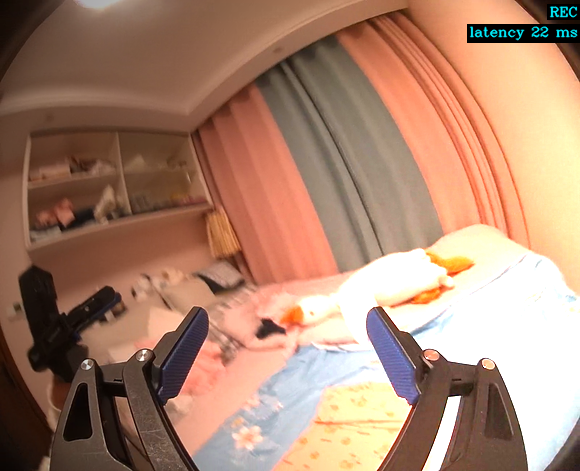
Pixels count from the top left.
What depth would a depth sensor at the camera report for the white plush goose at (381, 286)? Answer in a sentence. I'd say 86 centimeters.
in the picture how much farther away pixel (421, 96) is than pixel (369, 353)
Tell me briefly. Estimated 32 centimeters.
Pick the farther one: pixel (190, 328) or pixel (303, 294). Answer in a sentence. Pixel (303, 294) is the more distant one.
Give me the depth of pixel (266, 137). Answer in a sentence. The camera is 167 centimeters from pixel (266, 137).
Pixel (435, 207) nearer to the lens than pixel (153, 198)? yes
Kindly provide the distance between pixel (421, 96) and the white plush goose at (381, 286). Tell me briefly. Approximately 133 centimeters.
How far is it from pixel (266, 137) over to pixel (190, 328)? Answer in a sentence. I'd say 185 centimeters.
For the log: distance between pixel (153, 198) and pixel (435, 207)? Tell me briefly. approx 209 centimeters
